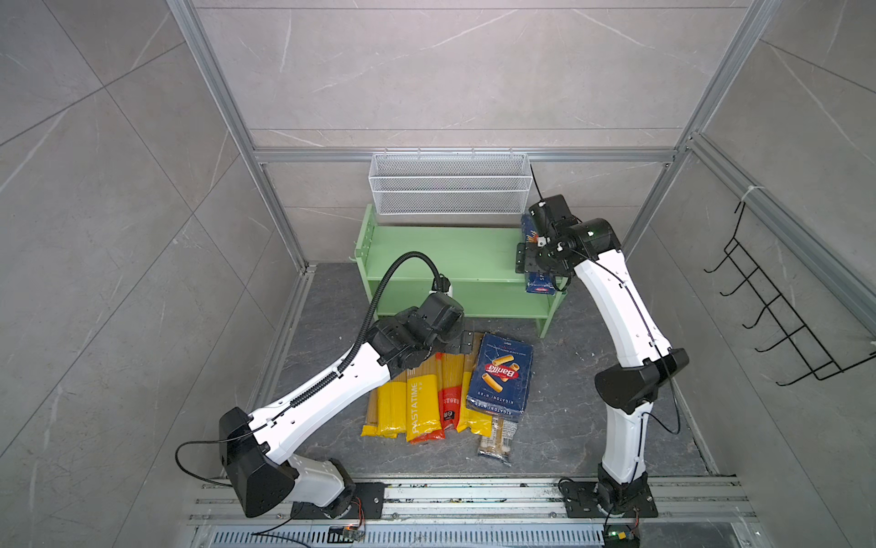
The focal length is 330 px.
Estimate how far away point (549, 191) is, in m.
1.042
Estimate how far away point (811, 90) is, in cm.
62.4
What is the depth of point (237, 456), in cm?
44.2
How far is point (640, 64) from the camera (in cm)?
78.1
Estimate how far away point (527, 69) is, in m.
0.783
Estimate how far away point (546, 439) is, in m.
0.842
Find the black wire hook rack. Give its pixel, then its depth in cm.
(822, 366), 59.3 cm
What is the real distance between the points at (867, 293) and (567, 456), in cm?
61.8
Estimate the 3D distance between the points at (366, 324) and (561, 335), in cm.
72.7
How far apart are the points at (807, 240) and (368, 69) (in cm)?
95.7
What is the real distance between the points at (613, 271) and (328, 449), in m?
0.760
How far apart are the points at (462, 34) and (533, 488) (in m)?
1.035
